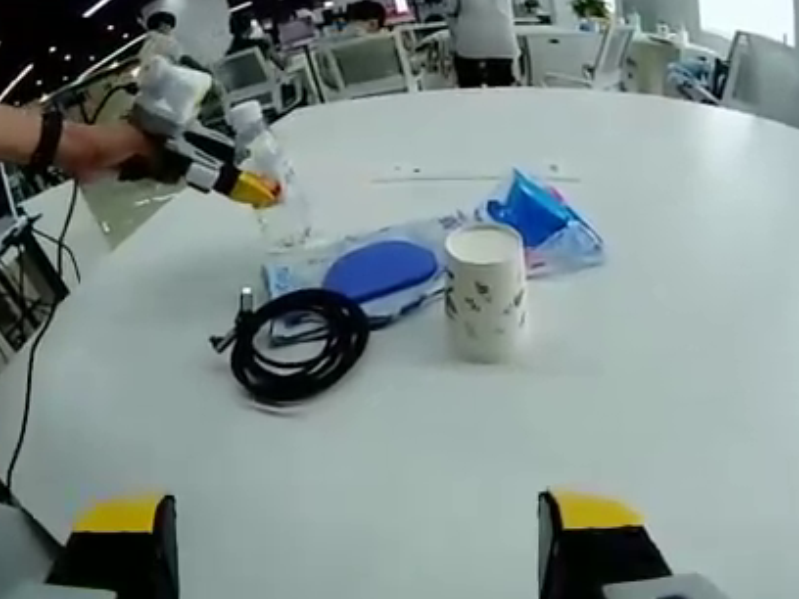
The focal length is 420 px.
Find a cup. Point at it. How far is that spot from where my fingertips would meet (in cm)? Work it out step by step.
Where the fingertips would meet: at (388, 492), depth ~ 12.8 cm
Cup: at (488, 310), depth ~ 26.3 cm
Ahead = object depth - fingertip depth = 26.3 - 12.8 = 13.5 cm
Right of the fingertips ~ 7.7 cm
Down from the fingertips ~ -6.4 cm
Total distance = sqrt(ahead**2 + right**2 + down**2) = sqrt(13.5**2 + 7.7**2 + (-6.4)**2) = 16.8 cm
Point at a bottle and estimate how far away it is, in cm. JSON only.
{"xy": [282, 222], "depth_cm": 43.6}
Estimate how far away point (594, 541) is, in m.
0.075
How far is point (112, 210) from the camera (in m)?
3.487
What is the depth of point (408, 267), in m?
0.372
